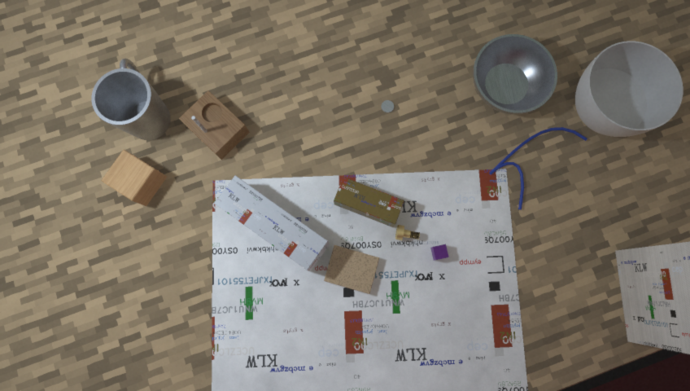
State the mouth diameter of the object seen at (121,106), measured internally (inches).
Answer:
about 2.9 inches
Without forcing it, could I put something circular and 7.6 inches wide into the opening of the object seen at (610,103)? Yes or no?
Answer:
no
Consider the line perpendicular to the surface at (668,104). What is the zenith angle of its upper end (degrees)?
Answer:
about 85°
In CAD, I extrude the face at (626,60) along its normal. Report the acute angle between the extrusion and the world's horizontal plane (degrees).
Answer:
about 13°
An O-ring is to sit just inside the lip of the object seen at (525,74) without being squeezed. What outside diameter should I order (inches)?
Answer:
about 4.7 inches
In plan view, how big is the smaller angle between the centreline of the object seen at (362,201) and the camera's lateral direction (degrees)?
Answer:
about 21°
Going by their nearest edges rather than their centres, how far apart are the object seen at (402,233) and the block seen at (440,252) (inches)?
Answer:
about 0.9 inches
